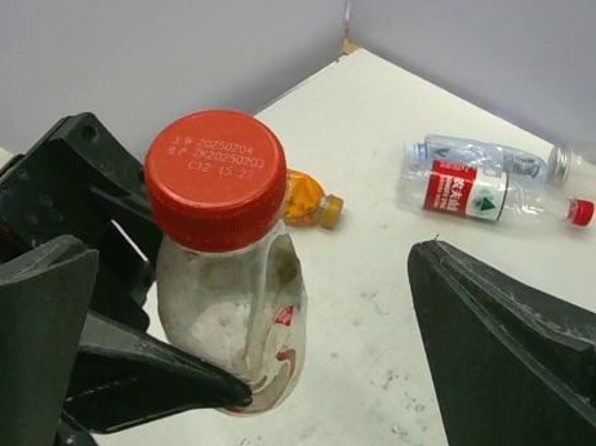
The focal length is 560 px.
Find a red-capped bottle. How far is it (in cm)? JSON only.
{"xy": [231, 290], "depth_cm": 17.7}
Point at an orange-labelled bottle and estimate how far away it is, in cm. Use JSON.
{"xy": [311, 209], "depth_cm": 70.2}
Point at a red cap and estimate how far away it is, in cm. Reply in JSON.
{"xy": [217, 164], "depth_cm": 15.4}
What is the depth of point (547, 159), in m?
0.777
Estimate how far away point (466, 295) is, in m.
0.110
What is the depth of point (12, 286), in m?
0.103
